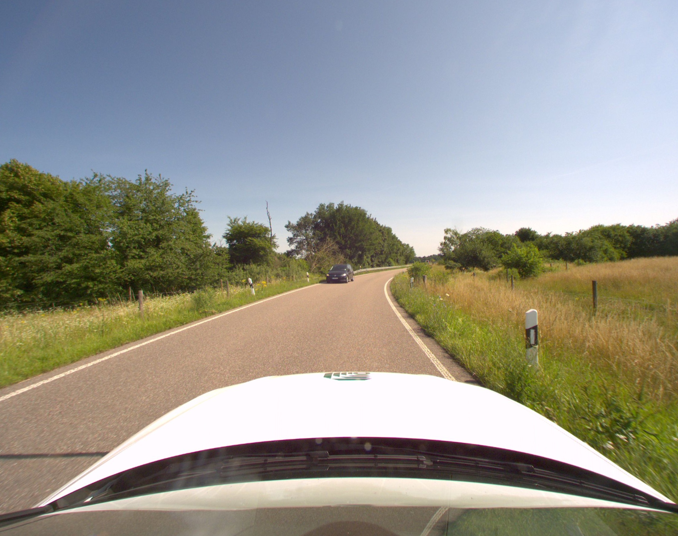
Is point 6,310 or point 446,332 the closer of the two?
point 446,332

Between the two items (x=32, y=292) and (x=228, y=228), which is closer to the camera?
(x=32, y=292)

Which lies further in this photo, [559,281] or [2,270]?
[559,281]

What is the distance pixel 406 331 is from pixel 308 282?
660 inches

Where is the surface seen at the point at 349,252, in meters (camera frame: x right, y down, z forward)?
(1.86, -2.59, 47.20)

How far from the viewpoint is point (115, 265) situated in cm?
1834

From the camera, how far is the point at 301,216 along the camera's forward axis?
51.3 meters

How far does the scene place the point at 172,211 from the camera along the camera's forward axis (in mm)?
22922

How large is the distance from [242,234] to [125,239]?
1087cm

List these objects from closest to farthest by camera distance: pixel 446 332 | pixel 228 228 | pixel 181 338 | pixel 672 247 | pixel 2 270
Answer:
pixel 446 332, pixel 181 338, pixel 2 270, pixel 228 228, pixel 672 247

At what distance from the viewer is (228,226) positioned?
32.0 meters

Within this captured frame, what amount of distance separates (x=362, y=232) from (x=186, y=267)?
30.6 meters

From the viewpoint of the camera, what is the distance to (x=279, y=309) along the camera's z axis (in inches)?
393

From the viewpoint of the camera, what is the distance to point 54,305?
18376 millimetres

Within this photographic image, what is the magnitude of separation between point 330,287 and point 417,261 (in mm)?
6811

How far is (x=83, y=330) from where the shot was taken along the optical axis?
7.80m

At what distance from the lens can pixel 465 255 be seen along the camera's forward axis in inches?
1853

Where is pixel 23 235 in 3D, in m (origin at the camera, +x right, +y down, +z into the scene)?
(-19.27, -1.99, 17.66)

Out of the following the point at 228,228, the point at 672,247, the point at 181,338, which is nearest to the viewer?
the point at 181,338

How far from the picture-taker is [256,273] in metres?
26.1

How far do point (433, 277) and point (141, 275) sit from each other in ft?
63.2

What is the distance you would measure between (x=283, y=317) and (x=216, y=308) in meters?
2.91

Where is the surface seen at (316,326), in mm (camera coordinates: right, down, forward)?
(-534, 1404, 6939)
